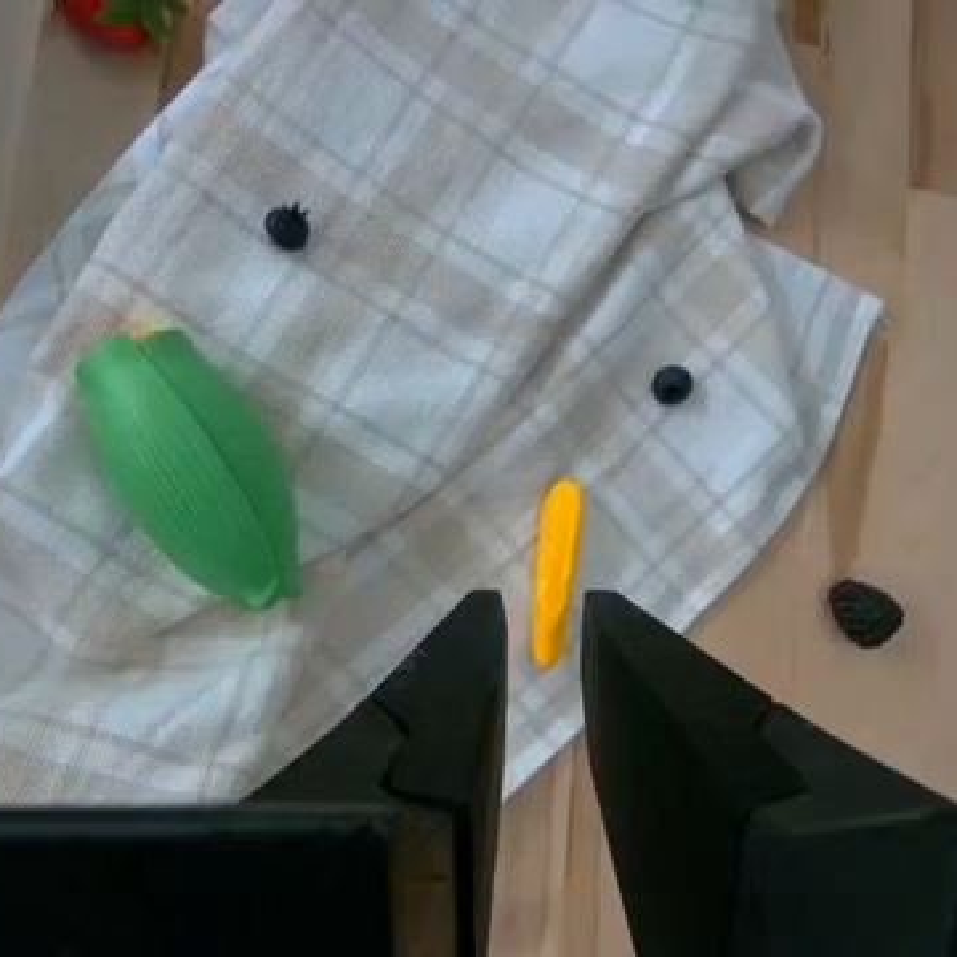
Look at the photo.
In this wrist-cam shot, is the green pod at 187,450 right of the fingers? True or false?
False
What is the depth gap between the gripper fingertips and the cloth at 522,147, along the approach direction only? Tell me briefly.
Around 24.8 cm to go.
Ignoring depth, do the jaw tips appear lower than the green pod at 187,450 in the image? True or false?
True.
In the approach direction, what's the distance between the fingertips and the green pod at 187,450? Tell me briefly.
The green pod at 187,450: 13.3 cm.
